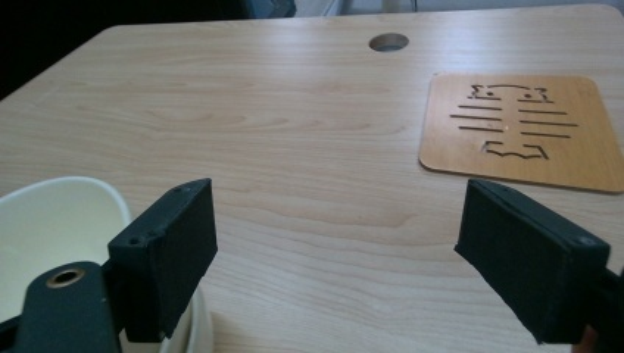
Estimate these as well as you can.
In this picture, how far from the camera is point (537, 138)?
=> 256 mm.
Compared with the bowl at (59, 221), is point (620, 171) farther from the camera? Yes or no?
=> Yes.
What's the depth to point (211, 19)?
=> 1423 mm.
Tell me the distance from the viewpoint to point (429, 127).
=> 285 mm.
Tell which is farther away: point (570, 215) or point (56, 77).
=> Point (56, 77).
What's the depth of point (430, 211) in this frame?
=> 233 mm.
